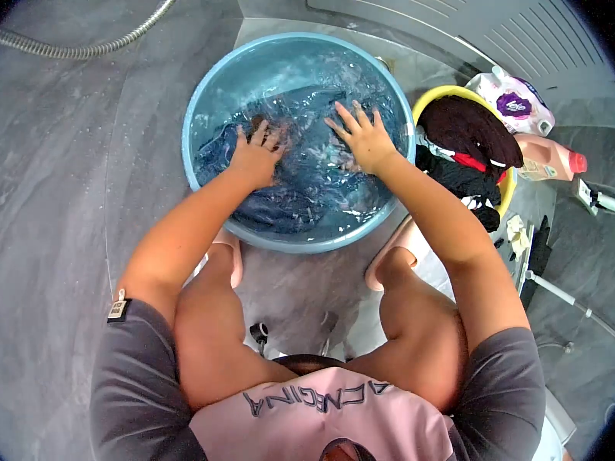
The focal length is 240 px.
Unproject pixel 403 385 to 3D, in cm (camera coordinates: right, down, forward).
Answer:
(10.1, 15.5, 18.9)

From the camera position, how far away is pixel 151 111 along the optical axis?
11.15 inches

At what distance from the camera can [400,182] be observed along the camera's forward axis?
0.355 m

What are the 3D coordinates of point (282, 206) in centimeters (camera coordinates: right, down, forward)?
(-4.7, -4.4, 44.4)

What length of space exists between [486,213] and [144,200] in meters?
0.725

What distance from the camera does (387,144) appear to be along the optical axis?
395 mm

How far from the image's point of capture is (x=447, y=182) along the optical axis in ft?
1.571

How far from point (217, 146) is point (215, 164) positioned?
0.036 m

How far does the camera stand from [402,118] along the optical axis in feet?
1.362

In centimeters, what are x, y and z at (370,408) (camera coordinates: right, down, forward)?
(6.3, 16.6, 17.1)

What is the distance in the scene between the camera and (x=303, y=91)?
41.0cm

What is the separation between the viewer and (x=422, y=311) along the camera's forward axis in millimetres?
279

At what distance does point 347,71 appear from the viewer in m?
0.394

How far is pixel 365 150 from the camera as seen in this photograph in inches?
16.16
